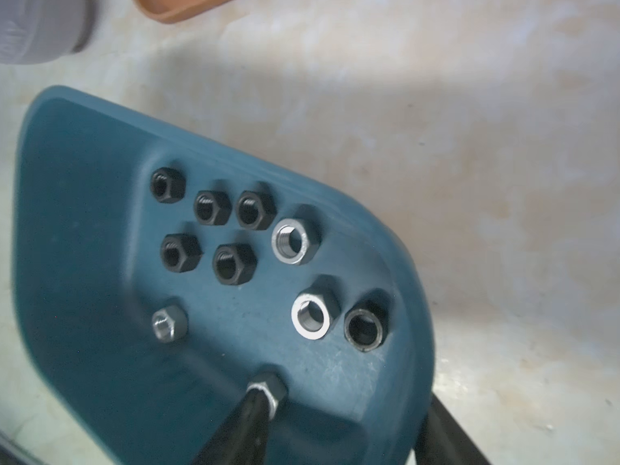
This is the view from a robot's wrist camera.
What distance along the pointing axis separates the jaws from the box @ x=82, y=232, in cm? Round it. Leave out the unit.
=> 9
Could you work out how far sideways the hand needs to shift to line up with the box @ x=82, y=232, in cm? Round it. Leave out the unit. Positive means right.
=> -16
